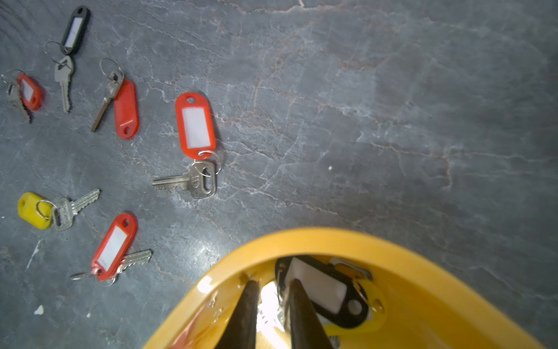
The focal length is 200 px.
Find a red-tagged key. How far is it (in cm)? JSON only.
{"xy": [196, 133], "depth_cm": 13.1}
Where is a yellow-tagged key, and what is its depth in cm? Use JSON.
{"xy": [41, 216], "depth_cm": 16.7}
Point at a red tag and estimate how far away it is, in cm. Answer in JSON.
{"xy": [107, 258], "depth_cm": 14.4}
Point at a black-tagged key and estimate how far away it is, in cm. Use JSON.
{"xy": [72, 37], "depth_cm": 18.8}
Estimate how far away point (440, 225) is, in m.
0.099
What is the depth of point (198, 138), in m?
0.130
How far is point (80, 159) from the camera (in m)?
0.170
